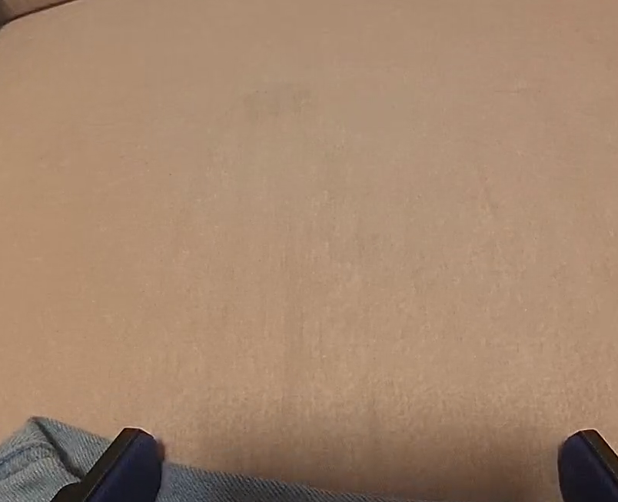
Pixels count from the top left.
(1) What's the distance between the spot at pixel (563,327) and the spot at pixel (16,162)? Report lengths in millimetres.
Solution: 245 millimetres
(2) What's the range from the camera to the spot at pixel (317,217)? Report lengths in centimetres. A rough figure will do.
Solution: 15 centimetres
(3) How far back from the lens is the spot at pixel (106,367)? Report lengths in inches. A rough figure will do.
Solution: 5 inches
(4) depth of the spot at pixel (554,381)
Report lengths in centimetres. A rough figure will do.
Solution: 10 centimetres
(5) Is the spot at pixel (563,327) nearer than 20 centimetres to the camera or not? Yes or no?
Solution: Yes
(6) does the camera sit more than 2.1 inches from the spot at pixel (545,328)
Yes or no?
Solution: Yes
